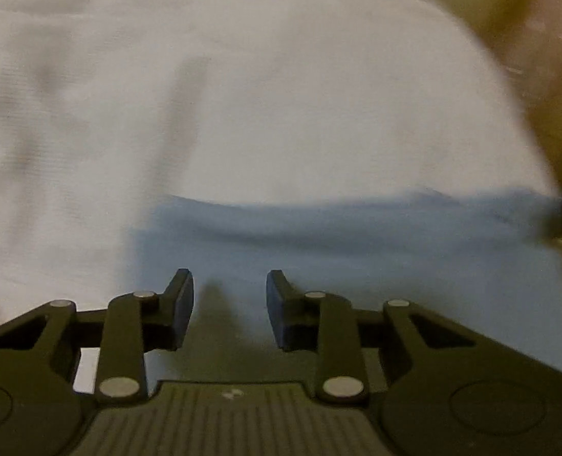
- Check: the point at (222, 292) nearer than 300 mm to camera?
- yes
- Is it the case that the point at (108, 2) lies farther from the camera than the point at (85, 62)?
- yes
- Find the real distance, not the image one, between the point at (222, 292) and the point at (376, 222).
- ~87 mm
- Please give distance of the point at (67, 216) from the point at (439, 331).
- ~197 mm
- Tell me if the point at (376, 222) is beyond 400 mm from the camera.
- no
